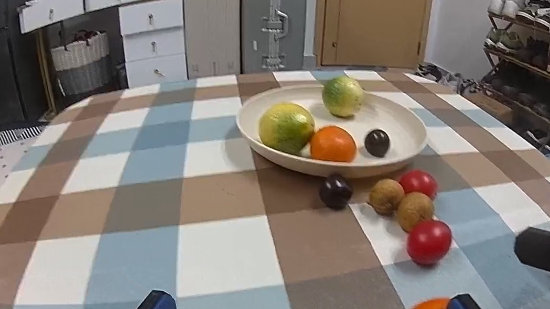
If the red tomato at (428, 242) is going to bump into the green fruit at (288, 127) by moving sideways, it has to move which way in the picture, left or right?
left
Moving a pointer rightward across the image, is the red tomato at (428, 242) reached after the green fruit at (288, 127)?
yes
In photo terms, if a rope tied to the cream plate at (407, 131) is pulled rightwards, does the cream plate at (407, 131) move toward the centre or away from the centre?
away from the centre
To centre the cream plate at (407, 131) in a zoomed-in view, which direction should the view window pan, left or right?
right
